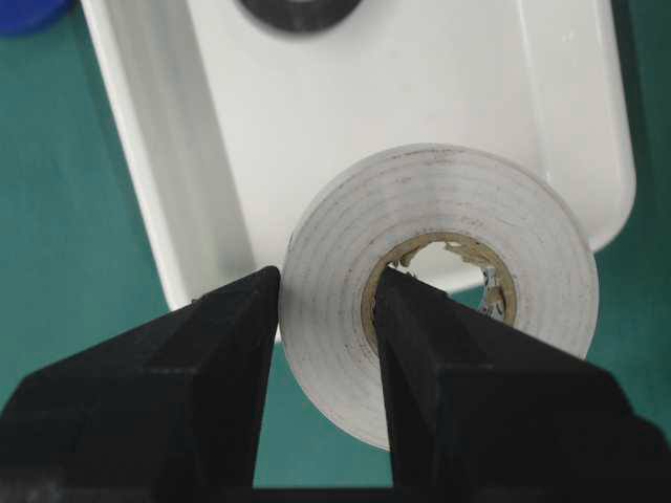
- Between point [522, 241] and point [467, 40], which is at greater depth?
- Point [467, 40].
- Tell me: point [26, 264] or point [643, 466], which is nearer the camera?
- Point [643, 466].
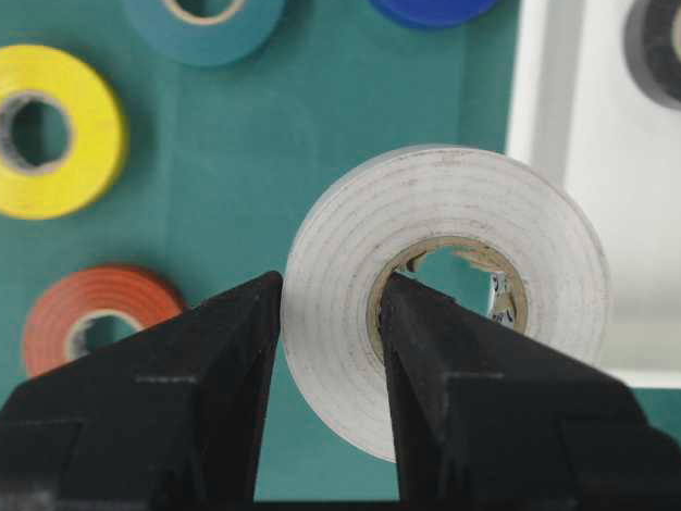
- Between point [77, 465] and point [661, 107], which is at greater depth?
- Point [661, 107].
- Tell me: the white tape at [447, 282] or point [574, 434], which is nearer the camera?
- Point [574, 434].
